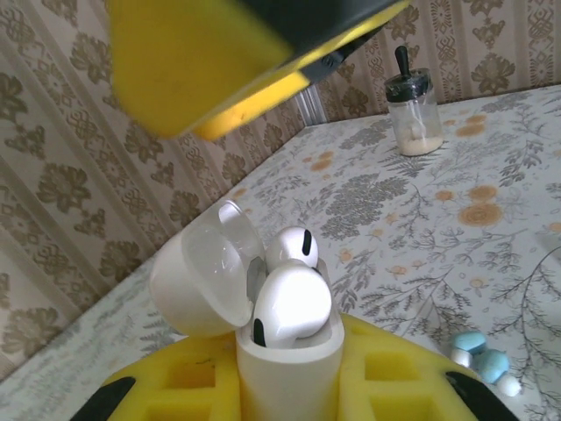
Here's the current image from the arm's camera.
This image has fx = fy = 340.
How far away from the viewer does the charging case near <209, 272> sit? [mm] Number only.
62
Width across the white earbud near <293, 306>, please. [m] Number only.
0.013
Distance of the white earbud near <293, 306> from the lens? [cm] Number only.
6.3
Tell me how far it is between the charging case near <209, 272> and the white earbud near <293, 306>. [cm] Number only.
1.7
